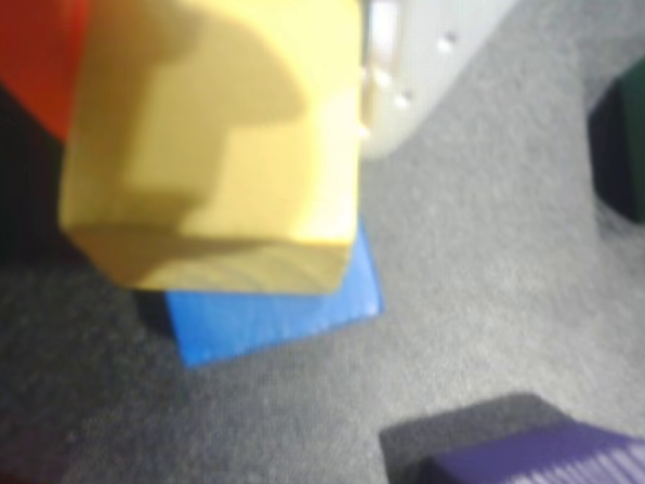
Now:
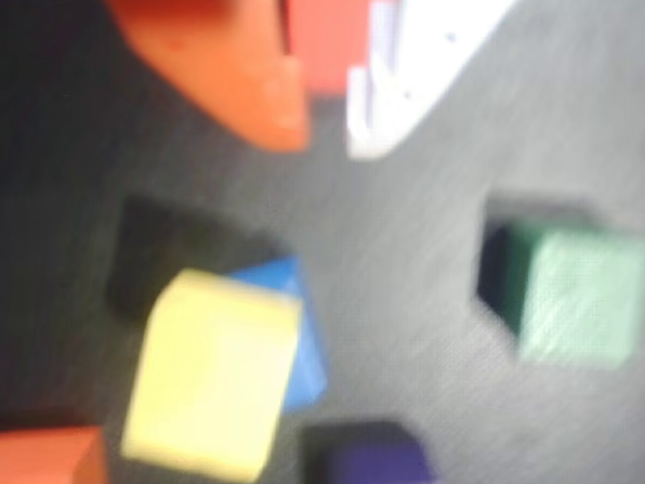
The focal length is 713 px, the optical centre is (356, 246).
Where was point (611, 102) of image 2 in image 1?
out of view
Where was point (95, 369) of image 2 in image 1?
out of view
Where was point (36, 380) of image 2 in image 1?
out of view
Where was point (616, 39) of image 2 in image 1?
out of view
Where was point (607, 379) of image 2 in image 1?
out of view
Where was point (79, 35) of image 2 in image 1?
out of view
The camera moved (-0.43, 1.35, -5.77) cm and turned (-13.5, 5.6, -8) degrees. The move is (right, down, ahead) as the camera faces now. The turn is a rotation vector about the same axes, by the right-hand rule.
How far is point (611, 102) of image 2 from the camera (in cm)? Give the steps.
In image 1: out of view, so can't triangulate
Estimated depth ≈ 15.7 cm
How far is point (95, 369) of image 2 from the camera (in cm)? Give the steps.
In image 1: out of view, so can't triangulate
Estimated depth ≈ 15.5 cm
